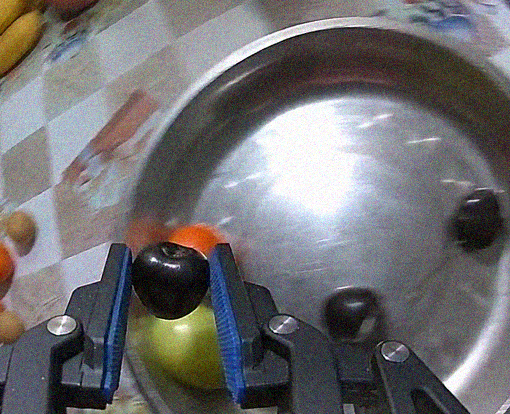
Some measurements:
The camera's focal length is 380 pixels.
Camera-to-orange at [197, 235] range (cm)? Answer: 18.0 cm
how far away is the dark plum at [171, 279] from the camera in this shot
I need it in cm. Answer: 11.4 cm
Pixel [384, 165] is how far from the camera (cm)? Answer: 19.0 cm
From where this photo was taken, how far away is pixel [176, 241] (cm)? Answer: 18.1 cm
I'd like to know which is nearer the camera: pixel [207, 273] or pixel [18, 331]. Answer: pixel [207, 273]
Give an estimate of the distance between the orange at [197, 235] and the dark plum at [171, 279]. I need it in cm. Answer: 6.7 cm
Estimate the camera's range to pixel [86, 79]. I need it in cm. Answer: 27.3 cm
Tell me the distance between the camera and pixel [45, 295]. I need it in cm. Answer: 24.0 cm
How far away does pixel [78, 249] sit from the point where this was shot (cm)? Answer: 23.9 cm
